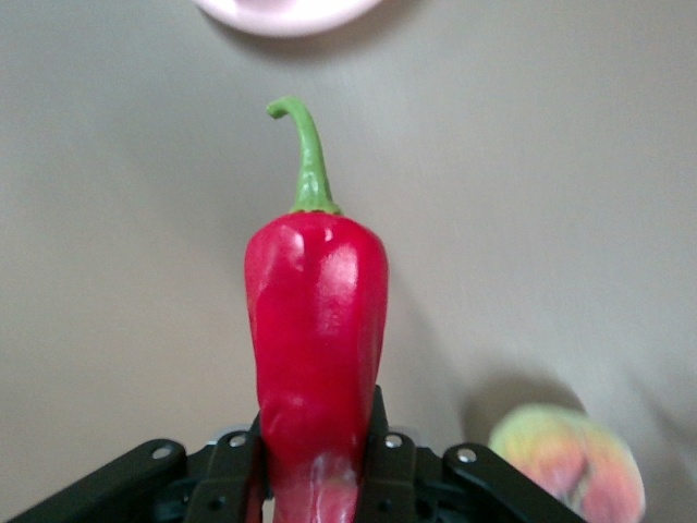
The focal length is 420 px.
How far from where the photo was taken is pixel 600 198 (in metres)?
0.26

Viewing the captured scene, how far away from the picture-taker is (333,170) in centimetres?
28.9

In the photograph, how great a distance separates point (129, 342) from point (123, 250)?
0.07 meters

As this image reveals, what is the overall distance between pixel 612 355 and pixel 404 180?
174 millimetres

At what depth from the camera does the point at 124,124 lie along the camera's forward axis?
312mm

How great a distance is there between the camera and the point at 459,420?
0.28 metres

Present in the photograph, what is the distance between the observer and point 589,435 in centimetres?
21.9

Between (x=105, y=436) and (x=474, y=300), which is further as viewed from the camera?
(x=105, y=436)

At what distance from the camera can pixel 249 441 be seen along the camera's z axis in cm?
11.8

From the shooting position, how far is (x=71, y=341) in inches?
12.90

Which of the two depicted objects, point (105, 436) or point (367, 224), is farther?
point (105, 436)

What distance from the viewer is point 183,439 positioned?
316mm

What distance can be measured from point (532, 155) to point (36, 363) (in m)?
0.40

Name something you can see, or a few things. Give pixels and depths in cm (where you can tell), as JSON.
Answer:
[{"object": "pink plate", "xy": [285, 13]}, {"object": "red chili pepper", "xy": [316, 349], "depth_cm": 10.5}]

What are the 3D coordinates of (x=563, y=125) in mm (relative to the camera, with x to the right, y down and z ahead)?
(133, -88, 264)

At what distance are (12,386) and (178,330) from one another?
154 millimetres

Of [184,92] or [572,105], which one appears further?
[184,92]

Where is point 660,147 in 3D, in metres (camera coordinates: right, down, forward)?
(0.189, -0.072, 0.256)
